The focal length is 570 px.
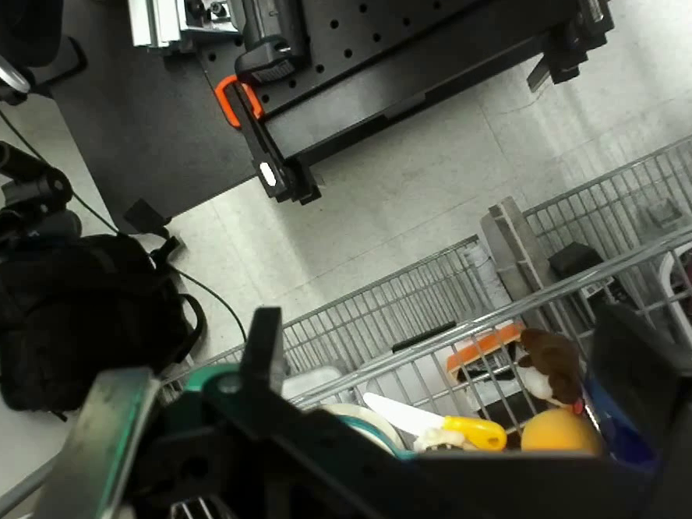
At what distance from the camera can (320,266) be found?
4.140ft

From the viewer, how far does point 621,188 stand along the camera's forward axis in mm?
1058

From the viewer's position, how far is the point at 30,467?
1001mm

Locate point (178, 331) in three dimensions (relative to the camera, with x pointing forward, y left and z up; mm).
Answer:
(1253, 371, -159)

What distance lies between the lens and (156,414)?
0.107 m

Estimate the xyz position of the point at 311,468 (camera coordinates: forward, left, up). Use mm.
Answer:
(84, 5, -31)

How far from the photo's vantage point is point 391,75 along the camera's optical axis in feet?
1.509

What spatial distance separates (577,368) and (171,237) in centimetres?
98.7

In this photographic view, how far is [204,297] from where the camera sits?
1.315 metres

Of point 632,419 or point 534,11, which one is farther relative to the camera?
point 534,11

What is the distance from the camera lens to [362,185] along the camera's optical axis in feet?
4.023

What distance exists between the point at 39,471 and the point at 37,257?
37.3 centimetres

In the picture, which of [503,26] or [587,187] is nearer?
[503,26]

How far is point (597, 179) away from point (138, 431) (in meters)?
1.075

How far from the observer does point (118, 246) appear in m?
1.223

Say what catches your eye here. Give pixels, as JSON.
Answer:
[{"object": "pot", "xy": [358, 414]}]

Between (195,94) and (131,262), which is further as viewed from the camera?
(131,262)

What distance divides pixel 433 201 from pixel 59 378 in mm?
784
